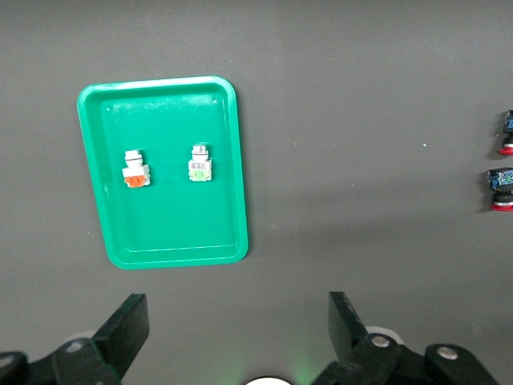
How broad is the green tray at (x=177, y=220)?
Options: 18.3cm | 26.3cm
26.3cm
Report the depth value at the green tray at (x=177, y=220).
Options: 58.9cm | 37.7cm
58.9cm
